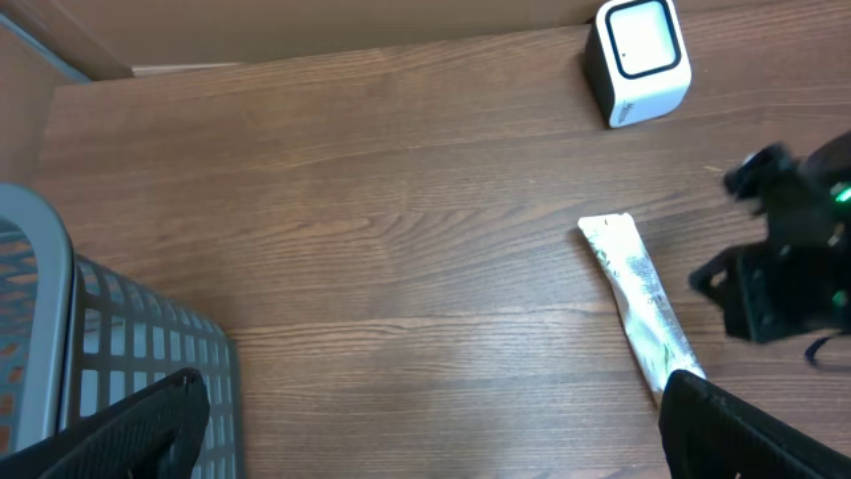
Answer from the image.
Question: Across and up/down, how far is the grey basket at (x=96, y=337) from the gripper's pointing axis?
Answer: left: 208 mm, then down: 100 mm

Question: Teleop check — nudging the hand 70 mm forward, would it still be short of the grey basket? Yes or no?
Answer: yes

